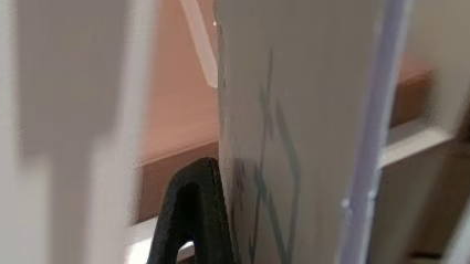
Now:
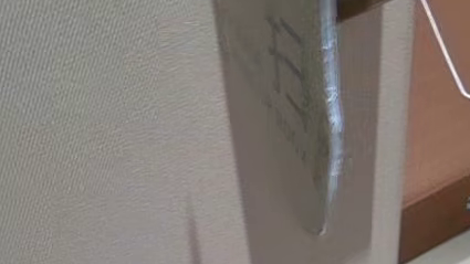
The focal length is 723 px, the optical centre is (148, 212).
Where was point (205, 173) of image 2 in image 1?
out of view
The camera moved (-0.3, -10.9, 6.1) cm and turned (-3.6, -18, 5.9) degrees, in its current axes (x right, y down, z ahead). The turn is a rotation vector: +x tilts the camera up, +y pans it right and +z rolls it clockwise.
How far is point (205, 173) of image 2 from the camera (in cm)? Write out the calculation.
Same point in image 1: out of view, so can't triangulate
Depth by eye ≈ 31.5 cm
